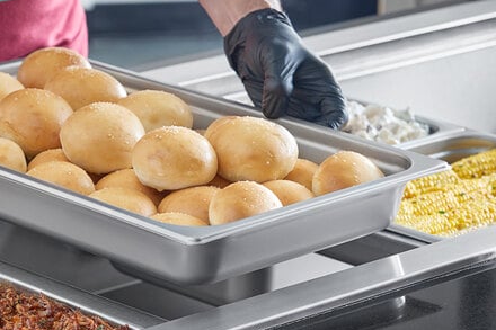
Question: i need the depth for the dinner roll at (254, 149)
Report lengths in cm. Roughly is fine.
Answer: 186

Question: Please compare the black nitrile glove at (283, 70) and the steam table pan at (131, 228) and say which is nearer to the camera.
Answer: steam table pan

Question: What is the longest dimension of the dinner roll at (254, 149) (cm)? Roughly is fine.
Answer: 8

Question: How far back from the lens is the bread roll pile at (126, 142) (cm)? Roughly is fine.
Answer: 189

